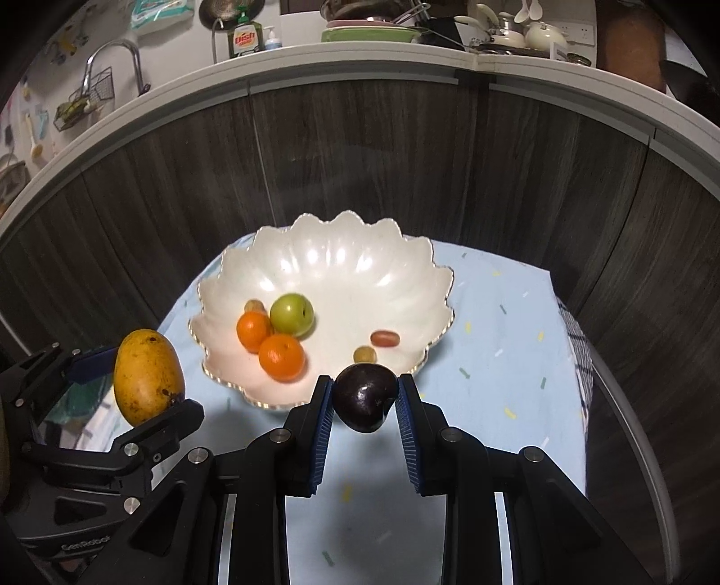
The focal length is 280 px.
pixel of the bowl: (324, 266)
less depth (the spot at pixel (357, 479) vs the round green fruit at (291, 313)): spot at pixel (357, 479)
the spot at pixel (261, 376) camera range (cm): 26.4
3D dist the spot at pixel (421, 504) to the dark purple round plum at (366, 396) (cm): 16.0
